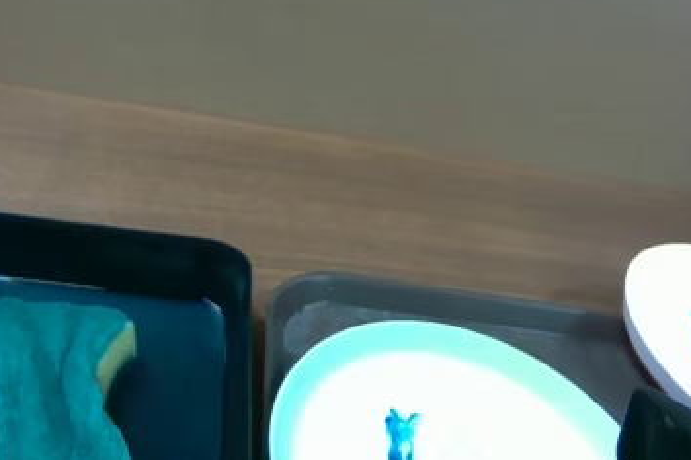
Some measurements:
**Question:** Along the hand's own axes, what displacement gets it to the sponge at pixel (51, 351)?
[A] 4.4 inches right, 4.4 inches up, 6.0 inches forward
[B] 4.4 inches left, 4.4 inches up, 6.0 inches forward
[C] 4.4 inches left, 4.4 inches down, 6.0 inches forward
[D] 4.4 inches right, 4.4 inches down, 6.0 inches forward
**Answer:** C

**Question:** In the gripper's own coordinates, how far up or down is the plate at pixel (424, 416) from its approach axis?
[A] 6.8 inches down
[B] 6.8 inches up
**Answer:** A

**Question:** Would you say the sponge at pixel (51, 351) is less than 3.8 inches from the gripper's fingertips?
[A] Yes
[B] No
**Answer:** B

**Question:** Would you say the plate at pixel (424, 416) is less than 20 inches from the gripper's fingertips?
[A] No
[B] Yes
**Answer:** B

